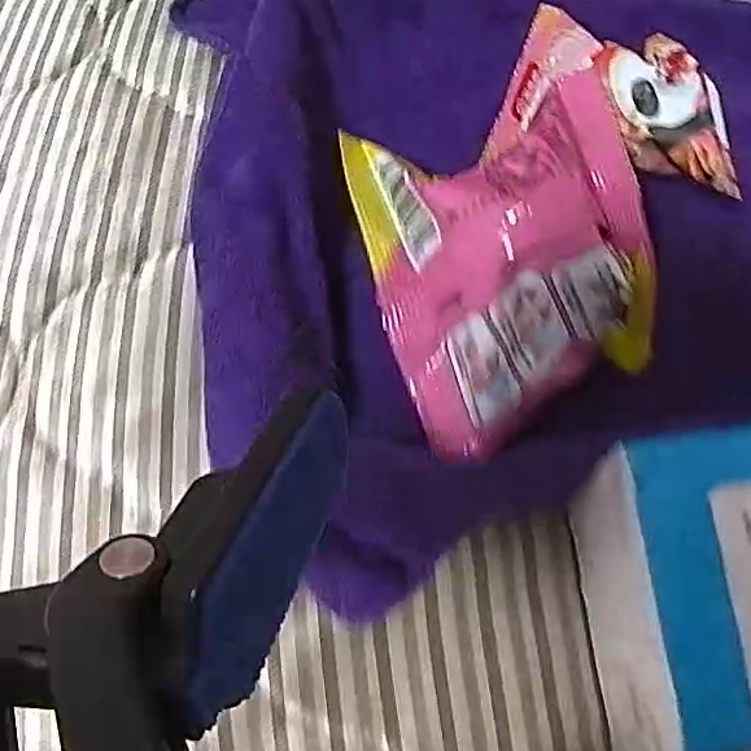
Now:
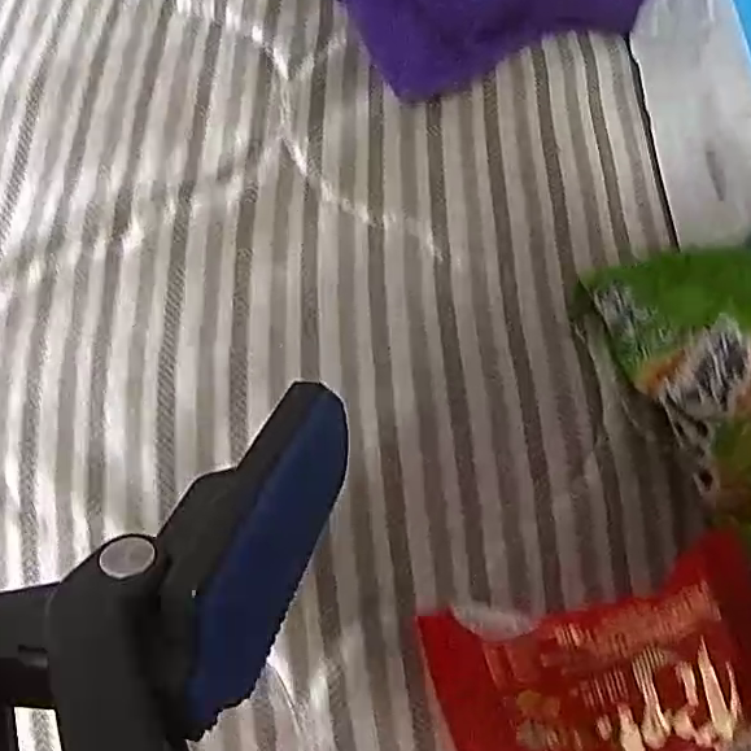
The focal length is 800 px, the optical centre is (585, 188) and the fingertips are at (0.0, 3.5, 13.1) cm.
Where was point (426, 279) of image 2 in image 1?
out of view
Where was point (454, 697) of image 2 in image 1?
out of view
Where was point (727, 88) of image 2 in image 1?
[643, 665]
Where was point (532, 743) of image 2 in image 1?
out of view
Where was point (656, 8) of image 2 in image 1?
[592, 510]
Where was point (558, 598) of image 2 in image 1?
out of view
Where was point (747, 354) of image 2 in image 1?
out of view
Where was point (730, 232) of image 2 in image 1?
out of view
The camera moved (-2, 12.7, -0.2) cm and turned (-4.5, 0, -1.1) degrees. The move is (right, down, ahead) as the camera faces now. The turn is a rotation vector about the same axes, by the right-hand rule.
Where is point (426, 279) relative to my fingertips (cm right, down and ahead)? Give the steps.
Match in image 1: out of view, so can't triangulate
Depth by eye ≈ 18.4 cm
Right of the camera = (x - centre x) · depth / focal length = (426 - 585) · 18.4 / 800 = -3.7 cm
Down from the camera = (y - centre y) · depth / focal length = (279 - 188) · 18.4 / 800 = 2.1 cm
From the fingertips = (right, down, depth) - fingertips = (-3.7, 2.1, 18.4) - (0.0, 3.5, 13.1) = (-3.7, -1.4, 5.3) cm
Between the fingers? no
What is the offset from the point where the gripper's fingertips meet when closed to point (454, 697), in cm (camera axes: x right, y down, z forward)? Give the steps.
Match in image 1: out of view, so can't triangulate
Depth by eye ≈ 12.5 cm
Right of the camera ≈ -2.4 cm
Down from the camera ≈ 9.4 cm
From the fingertips = (right, down, depth) - fingertips = (-2.4, 9.4, 12.5) - (0.0, 3.5, 13.1) = (-2.4, 5.9, -0.6) cm
Between the fingers? no
